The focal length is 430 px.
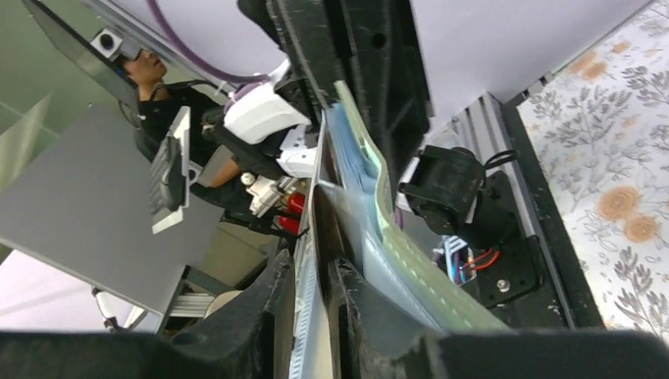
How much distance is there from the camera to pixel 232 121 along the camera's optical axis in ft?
1.75

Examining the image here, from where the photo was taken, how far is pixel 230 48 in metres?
0.74

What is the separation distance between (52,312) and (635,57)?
333.1cm

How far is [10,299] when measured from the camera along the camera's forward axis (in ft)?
8.66

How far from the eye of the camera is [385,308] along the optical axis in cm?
9.0

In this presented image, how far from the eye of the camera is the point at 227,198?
1.59m

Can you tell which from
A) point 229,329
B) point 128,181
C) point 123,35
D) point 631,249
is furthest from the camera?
point 128,181

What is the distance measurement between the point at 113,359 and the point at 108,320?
321.7cm

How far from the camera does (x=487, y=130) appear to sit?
69.8 cm

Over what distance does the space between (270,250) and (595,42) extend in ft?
8.82

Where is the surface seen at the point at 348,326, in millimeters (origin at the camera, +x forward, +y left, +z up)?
(86, -3, -28)

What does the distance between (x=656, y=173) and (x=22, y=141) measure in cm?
369.5

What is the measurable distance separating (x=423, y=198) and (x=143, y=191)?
2.19 metres

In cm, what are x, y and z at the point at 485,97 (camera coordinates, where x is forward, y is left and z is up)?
(74.8, -25.8, 15.8)

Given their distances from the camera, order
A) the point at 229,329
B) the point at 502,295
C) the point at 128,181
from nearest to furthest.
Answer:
the point at 229,329, the point at 502,295, the point at 128,181

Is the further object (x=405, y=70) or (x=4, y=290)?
(x=4, y=290)

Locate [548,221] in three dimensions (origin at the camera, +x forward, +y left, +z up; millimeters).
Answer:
(507, -250, -38)

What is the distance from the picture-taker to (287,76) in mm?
390

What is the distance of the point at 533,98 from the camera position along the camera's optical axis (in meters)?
0.65

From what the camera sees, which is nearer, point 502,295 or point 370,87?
point 370,87

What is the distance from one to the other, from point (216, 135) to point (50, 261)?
5.980 feet

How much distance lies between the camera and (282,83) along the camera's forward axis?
39.3cm

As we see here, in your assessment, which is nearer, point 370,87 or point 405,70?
point 370,87
